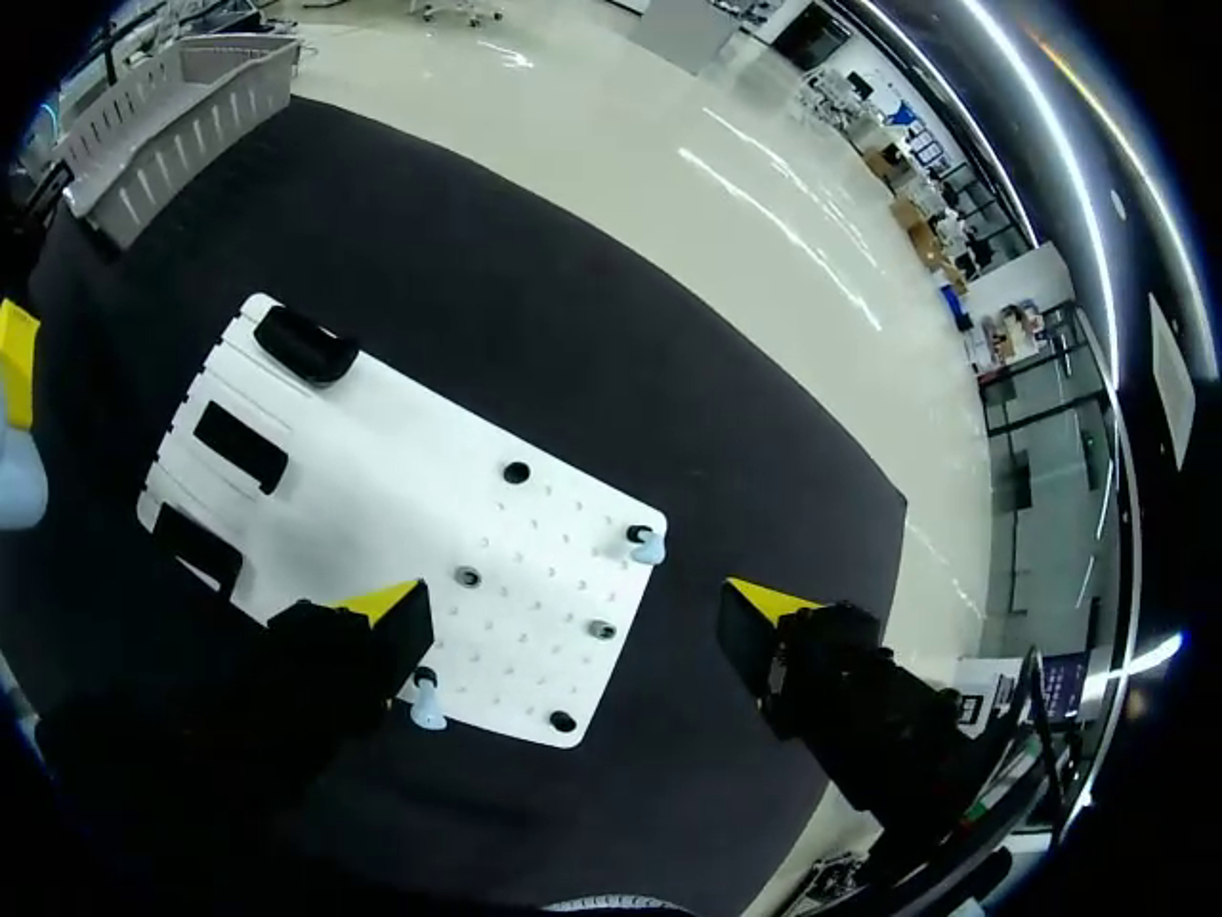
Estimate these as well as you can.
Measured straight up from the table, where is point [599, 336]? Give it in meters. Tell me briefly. Point [599, 336] is 0.000 m above the table.
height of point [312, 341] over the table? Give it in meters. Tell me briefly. Relative to the table, the height of point [312, 341] is 0.028 m.
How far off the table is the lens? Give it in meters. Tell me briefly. The camera is 0.215 m above the table.
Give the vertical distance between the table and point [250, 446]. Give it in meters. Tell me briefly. Measured up from the table, point [250, 446] is at 0.023 m.
